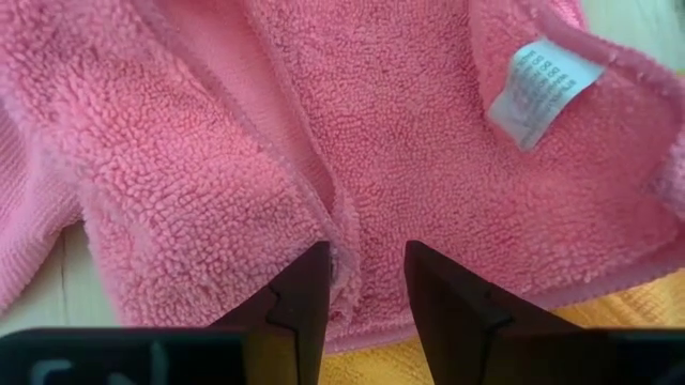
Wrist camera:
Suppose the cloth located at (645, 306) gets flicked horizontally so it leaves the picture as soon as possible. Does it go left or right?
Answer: Right.
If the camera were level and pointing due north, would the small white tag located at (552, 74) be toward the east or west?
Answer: East.
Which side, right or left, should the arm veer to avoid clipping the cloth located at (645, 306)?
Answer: Left.
